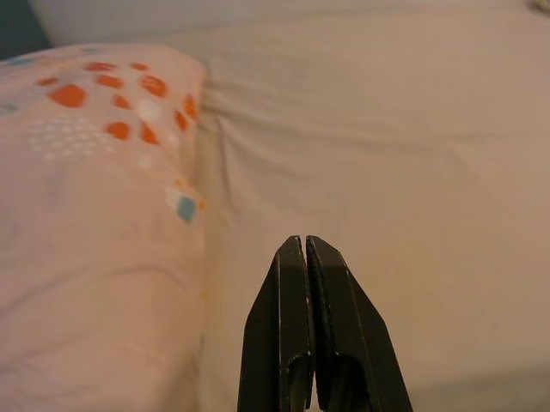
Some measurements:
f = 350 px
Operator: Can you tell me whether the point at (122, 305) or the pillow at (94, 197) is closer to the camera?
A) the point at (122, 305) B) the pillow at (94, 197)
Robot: A
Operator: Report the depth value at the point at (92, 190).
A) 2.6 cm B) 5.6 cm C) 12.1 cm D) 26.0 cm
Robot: D
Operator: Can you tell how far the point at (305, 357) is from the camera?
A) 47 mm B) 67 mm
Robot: B
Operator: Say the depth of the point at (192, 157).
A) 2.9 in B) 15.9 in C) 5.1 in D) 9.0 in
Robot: B
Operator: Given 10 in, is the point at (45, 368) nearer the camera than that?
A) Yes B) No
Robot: A
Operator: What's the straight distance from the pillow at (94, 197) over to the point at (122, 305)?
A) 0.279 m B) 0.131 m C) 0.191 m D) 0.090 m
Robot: D
